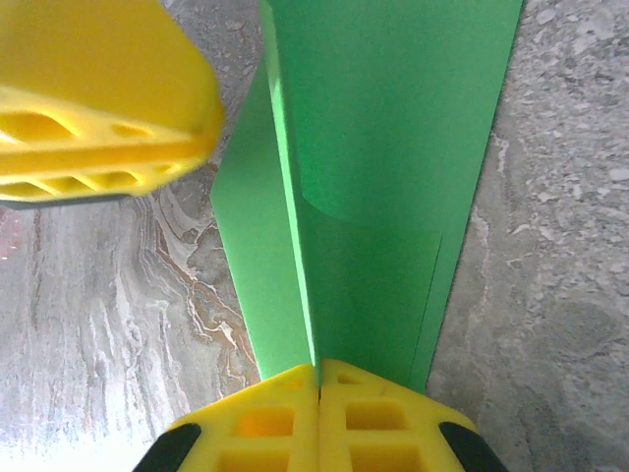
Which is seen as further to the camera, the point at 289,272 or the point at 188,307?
the point at 188,307

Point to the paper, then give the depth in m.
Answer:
[393, 147], 0.106 m

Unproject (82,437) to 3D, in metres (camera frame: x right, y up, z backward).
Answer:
(-0.097, -0.084, -0.158)

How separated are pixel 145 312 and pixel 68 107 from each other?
0.113 meters

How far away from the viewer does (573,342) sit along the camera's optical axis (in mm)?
74

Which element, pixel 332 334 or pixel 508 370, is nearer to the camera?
pixel 508 370

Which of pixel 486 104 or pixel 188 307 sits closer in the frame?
pixel 486 104

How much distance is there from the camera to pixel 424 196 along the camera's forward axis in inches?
3.87

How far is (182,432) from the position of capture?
0.061 metres

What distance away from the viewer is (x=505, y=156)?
91 millimetres

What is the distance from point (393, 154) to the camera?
10.6cm

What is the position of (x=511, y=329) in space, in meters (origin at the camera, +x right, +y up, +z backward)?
(0.041, -0.020, -0.080)

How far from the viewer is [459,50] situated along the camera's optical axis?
0.102 m

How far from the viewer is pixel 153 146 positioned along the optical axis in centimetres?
8.1

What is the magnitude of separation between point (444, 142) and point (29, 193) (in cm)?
10.6

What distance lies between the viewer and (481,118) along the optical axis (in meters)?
0.096

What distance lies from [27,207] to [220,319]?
0.066m
